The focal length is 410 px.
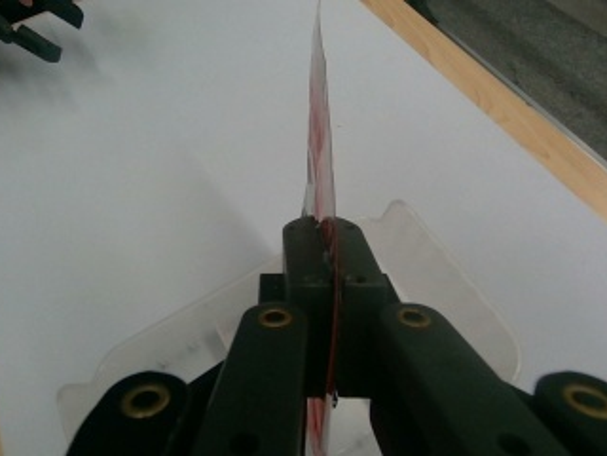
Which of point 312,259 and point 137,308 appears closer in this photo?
point 312,259

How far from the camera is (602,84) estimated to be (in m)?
1.31

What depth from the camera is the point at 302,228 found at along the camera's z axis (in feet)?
0.39

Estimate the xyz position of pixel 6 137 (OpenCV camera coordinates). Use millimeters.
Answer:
(-310, -94, 414)

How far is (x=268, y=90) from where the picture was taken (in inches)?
17.22

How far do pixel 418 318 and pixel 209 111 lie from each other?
39.7 cm

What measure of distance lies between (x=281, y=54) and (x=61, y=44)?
264mm

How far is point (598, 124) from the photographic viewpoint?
1.24 m

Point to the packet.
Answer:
[319,143]

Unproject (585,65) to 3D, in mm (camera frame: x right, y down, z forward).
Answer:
(893, -515, 1342)

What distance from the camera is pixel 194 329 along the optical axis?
0.30m

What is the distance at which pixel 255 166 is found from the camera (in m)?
0.40

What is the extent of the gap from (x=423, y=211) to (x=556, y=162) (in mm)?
157

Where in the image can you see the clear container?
[442,285]

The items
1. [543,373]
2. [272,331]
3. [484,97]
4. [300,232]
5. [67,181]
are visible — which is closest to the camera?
[272,331]

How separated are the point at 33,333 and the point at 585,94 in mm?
1533

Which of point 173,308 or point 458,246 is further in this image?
point 458,246

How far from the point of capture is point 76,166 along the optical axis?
0.40 metres

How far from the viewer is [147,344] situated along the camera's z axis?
283 millimetres
